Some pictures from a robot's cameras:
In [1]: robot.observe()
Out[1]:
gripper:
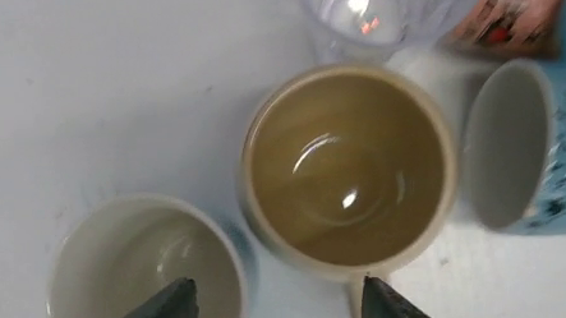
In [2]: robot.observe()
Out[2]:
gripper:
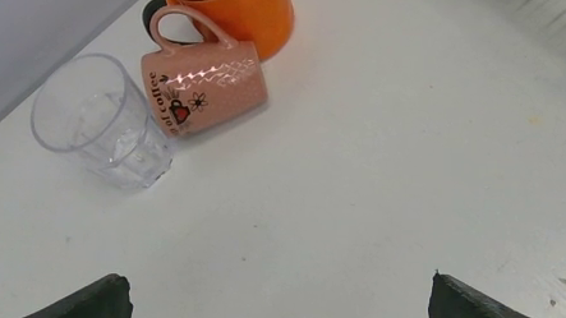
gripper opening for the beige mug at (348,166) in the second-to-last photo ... 0.087 meters
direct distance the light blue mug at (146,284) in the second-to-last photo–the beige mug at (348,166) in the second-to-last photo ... 0.128 meters
